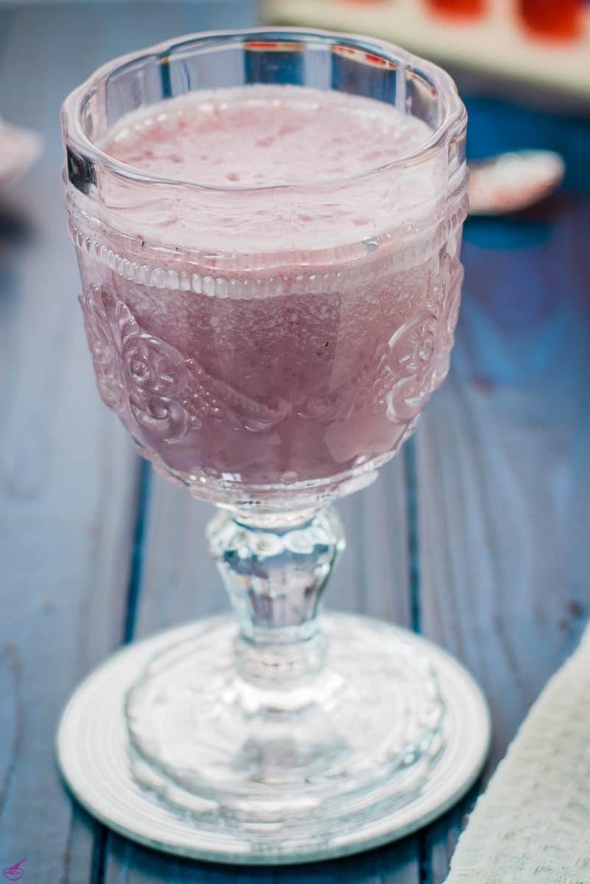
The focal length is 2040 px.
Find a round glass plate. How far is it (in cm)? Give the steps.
Position in the image: (262, 846)
Edges: (61, 765), (485, 757)
Span in pixels = sqrt((485 - 61)^2 + (765 - 757)^2) = 424 px
True span ≈ 9.5 cm
Distance from the camera = focal length * true span / span in pixels = 2040 * 9.5 / 424 = 45.7 cm
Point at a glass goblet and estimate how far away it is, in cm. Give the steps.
Position in the image: (273, 425)
Edges: (261, 35), (292, 858)
Span in pixels = sqrt((292 - 261)^2 + (858 - 35)^2) = 824 px
True span ≈ 17.6 cm
Distance from the camera = focal length * true span / span in pixels = 2040 * 17.6 / 824 = 43.6 cm
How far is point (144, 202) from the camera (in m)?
0.408
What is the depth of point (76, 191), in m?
0.424
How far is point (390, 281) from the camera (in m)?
0.413
